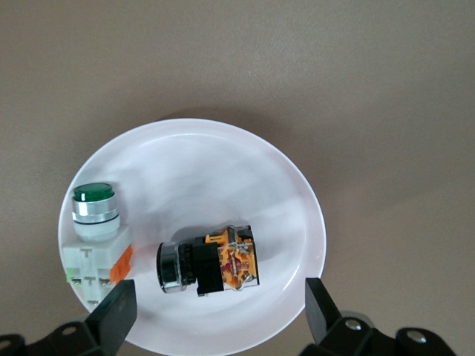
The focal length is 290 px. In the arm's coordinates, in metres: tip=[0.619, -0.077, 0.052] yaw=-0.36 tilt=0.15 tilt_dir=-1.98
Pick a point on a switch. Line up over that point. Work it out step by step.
Switch: pixel (208, 267)
Where the gripper would land: (223, 255)
Error right in the image ~ -0.010 m
Error up in the image ~ -0.007 m
Image right, in the arm's axes = (cos(yaw), sin(yaw)) = (cos(-0.36), sin(-0.36)) = (0.936, -0.352)
Image up, in the arm's axes = (-sin(yaw), cos(yaw)) = (0.352, 0.936)
Move = error right * image right + error up * image up = -0.010 * (0.936, -0.352) + (-0.007) * (0.352, 0.936) = (-0.012, -0.003) m
Goal = tip + move = (0.619, -0.077) + (-0.012, -0.003) = (0.607, -0.080) m
Length of the move = sqrt((-0.012)**2 + (-0.003)**2) = 0.012 m
Lined up already (within 0.02 m)? 0.012 < 0.02, so yes
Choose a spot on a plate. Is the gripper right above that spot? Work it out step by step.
Plate: pixel (192, 170)
Where the gripper would land: (223, 255)
Error right in the image ~ -0.021 m
Error up in the image ~ 0.053 m
Image right, in the arm's axes = (cos(yaw), sin(yaw)) = (cos(-0.36), sin(-0.36)) = (0.936, -0.352)
Image up, in the arm's axes = (-sin(yaw), cos(yaw)) = (0.352, 0.936)
Move = error right * image right + error up * image up = -0.021 * (0.936, -0.352) + 0.053 * (0.352, 0.936) = (-0.001, 0.057) m
Goal = tip + move = (0.619, -0.077) + (-0.001, 0.057) = (0.618, -0.020) m
Length of the move = sqrt((-0.001)**2 + 0.057**2) = 0.057 m
Lined up (within 0.02 m)? 0.057 >= 0.02, so no
